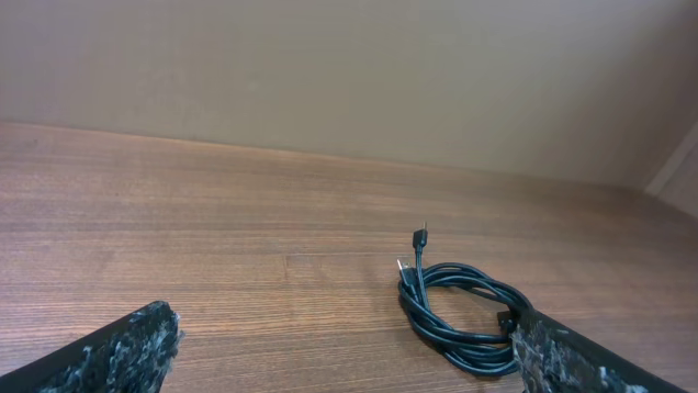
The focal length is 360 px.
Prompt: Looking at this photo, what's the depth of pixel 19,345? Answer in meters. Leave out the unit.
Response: 0.242

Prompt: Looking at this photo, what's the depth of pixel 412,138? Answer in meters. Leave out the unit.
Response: 0.675

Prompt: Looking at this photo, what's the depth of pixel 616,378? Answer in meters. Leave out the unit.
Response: 0.061

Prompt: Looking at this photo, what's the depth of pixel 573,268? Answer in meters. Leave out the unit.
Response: 0.492

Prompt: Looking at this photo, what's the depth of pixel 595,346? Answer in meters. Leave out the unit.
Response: 0.071

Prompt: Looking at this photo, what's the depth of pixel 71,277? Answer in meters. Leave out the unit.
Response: 0.298

